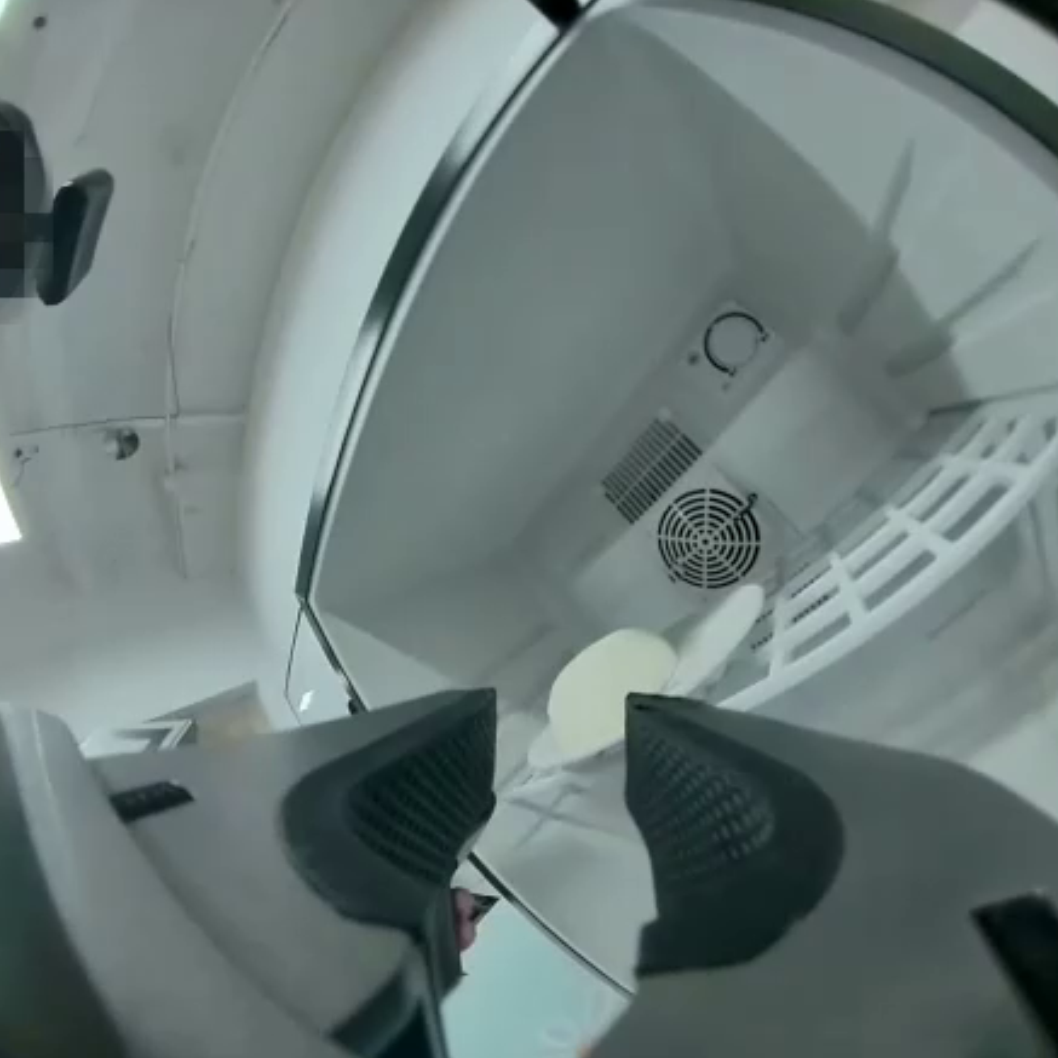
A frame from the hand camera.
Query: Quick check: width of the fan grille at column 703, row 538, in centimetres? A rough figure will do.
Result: My estimate is 8 cm.
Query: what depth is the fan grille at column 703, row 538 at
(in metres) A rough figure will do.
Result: 0.27 m, roughly.
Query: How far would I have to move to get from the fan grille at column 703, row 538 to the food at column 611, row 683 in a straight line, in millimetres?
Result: Looks like 146 mm.
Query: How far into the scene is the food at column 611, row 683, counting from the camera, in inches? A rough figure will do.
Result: 7 in or so.
